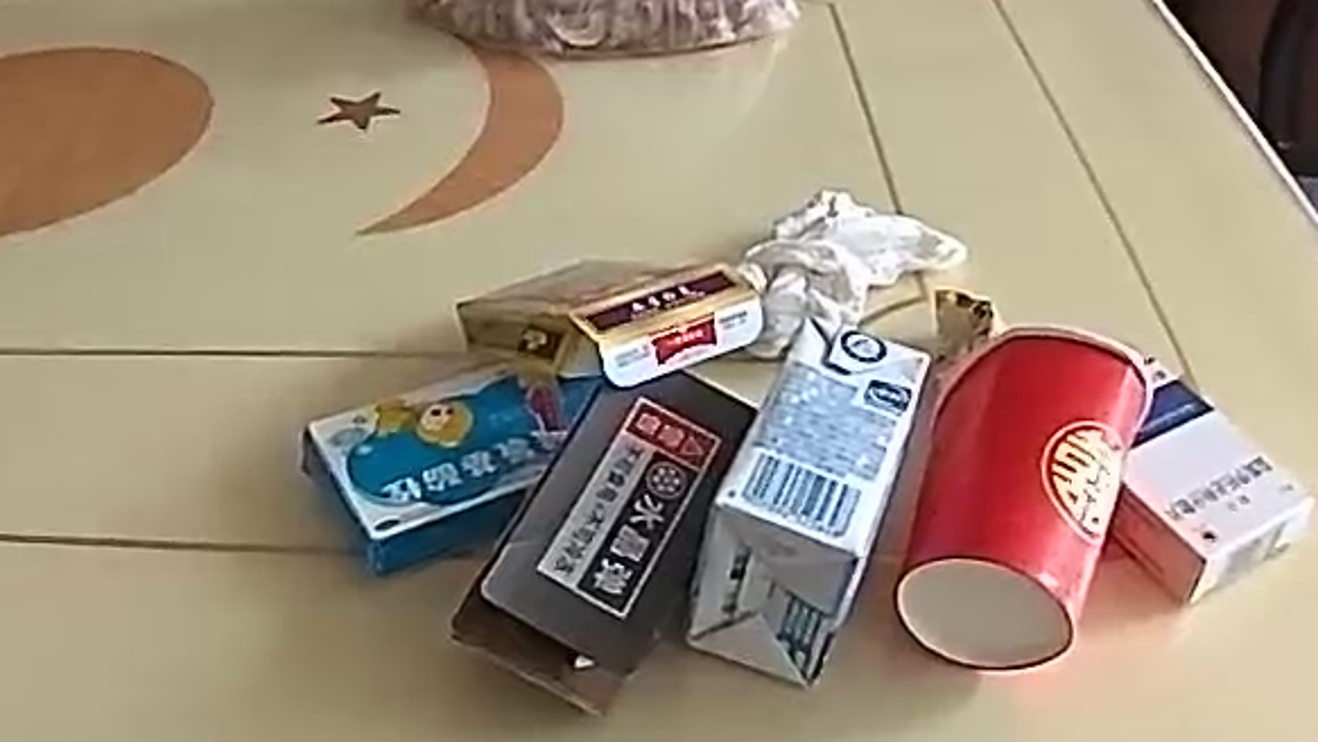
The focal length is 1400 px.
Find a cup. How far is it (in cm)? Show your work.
Location: (1043, 415)
Endpoints: (961, 664), (1064, 331)
Apparent span = √((1064 - 961)² + (664 - 331)²) = 349 px
Real span ≈ 10.3 cm
Distance from the camera = focal length · real span / apparent span = 1400 · 10.3 / 349 = 41.3 cm
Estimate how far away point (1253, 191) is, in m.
0.598
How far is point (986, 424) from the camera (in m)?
0.388
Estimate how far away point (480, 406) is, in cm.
45.6
